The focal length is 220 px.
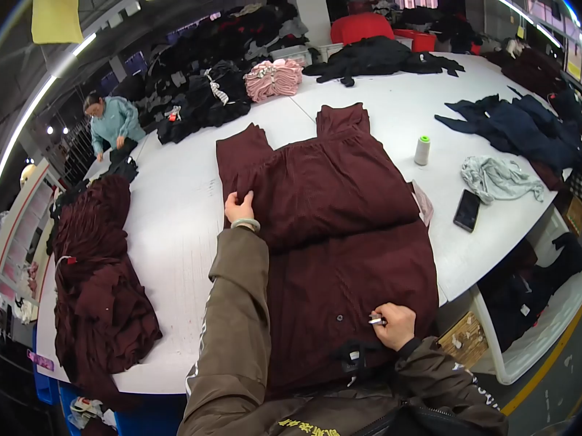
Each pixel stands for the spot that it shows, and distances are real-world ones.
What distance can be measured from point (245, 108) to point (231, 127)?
19.0cm

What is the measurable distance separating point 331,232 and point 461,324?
0.585 m

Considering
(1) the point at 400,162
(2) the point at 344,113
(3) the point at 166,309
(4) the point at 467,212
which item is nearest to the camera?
(4) the point at 467,212

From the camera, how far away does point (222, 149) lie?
98.3cm

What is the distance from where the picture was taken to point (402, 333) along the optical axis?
0.373 m

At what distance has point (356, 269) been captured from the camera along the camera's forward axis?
50.5cm

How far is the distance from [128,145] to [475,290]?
2.744 m

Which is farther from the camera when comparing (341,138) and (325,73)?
(325,73)

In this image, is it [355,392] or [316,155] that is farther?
[316,155]

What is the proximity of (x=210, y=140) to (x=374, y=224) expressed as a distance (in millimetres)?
1088

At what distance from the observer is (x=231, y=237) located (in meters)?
0.455

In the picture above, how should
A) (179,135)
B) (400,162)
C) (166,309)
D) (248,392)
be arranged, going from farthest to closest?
1. (179,135)
2. (400,162)
3. (166,309)
4. (248,392)

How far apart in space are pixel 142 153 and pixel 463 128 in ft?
7.211

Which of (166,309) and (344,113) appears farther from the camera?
(344,113)

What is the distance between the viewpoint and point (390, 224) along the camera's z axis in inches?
21.16

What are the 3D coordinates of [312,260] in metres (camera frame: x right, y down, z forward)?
(0.052, 0.105, 0.549)

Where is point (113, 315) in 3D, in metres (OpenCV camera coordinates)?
(-0.580, 0.318, 0.506)

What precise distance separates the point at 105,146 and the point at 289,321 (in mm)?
2630

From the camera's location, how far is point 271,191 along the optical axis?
581 mm

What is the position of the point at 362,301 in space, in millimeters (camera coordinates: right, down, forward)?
(158, 188, 460)

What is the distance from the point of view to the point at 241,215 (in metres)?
0.532

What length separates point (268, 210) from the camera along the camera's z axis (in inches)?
22.50

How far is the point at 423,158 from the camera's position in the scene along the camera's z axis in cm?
68.9
